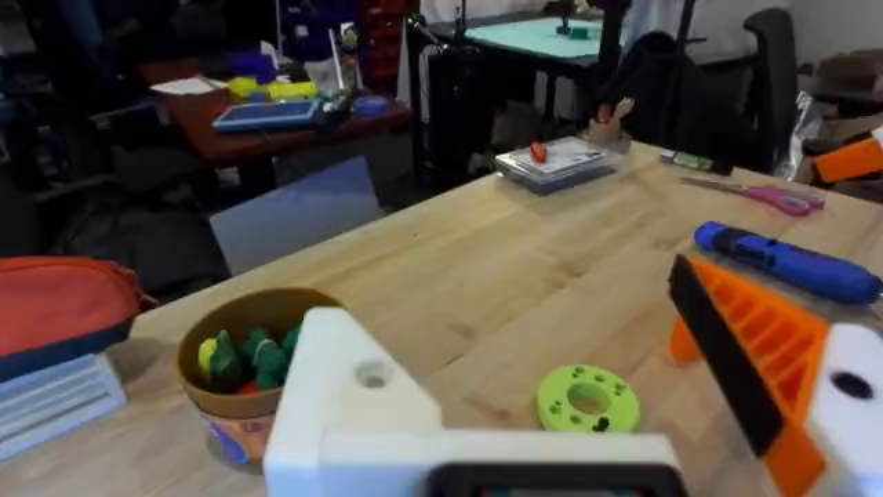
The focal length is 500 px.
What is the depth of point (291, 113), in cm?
156.3
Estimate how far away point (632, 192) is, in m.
0.856
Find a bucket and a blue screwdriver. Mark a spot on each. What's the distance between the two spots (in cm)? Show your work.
Bucket: at (249, 366), depth ≈ 43.4 cm
Blue screwdriver: at (787, 262), depth ≈ 60.3 cm
Gap in the image plane ≈ 58.9 cm
Depth gap = 60.3 - 43.4 = 16.9 cm
Straight-line distance = sqrt(gap in the image plane^2 + depth gap^2) = sqrt(58.9^2 + 16.9^2) = 61.3 cm
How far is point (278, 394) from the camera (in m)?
0.363
